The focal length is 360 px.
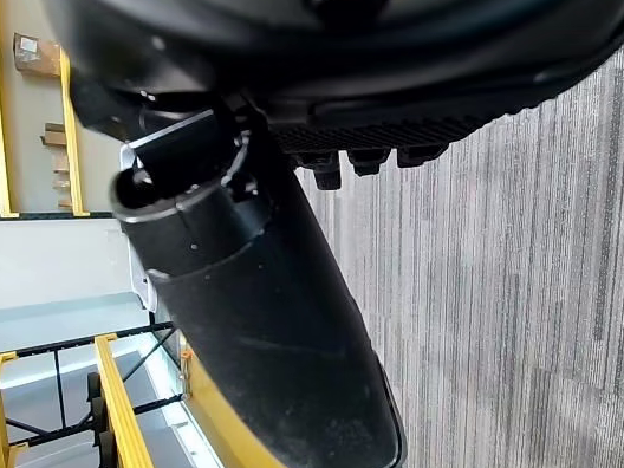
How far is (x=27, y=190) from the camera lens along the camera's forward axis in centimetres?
214.7

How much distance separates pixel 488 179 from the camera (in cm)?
70.1

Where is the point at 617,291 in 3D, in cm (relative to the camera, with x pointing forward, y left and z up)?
(52.8, -46.8, -8.8)

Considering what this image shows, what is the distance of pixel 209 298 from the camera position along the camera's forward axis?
2.81 inches

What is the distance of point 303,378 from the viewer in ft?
0.28

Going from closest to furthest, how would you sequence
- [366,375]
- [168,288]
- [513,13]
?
[513,13], [168,288], [366,375]

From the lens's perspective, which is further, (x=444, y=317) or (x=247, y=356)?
(x=444, y=317)

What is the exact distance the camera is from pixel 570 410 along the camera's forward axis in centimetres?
58.9

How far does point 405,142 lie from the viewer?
77 millimetres

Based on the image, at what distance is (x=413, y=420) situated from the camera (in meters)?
0.90

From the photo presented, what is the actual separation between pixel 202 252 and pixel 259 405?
0.04 metres

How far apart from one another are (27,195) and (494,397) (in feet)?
8.40

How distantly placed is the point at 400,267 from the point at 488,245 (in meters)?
0.26

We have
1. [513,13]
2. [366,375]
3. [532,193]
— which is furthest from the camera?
[532,193]

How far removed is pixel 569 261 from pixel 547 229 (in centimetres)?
6.3

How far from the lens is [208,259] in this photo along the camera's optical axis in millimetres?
67

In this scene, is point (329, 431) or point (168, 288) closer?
point (168, 288)

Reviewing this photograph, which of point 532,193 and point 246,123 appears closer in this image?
point 246,123

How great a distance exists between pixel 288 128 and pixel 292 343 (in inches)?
1.82

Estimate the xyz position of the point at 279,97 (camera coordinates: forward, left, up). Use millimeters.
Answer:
(61, 6, 23)

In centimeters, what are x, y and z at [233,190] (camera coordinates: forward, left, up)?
(6.4, 1.4, 0.8)

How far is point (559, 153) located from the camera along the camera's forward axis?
1.934ft

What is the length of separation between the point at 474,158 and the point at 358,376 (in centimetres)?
73.8
